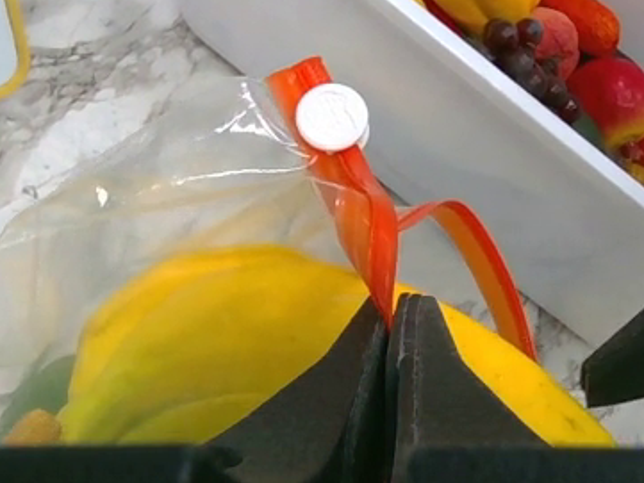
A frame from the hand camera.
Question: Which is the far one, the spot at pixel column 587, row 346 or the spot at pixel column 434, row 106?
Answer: The spot at pixel column 587, row 346

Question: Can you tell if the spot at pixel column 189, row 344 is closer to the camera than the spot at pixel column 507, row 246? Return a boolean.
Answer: True

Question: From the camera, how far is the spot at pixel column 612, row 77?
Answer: Around 555 mm

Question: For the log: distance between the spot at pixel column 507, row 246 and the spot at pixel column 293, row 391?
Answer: Around 390 mm

